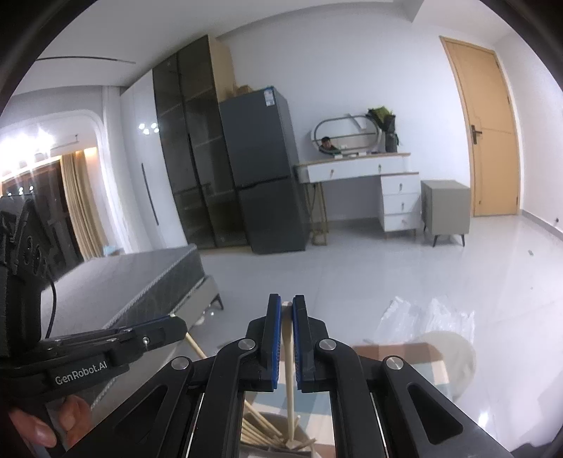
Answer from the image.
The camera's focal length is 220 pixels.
The picture puts point [305, 359] at a depth of 0.07 m.
Behind point [329, 299], at a greater camera distance, sits point [260, 238], by 0.69 m.
Of point [238, 184] and point [130, 178], the one nearer the lens is point [238, 184].
Depth-wise, of point [308, 91] and point [138, 199], the nearer is point [308, 91].
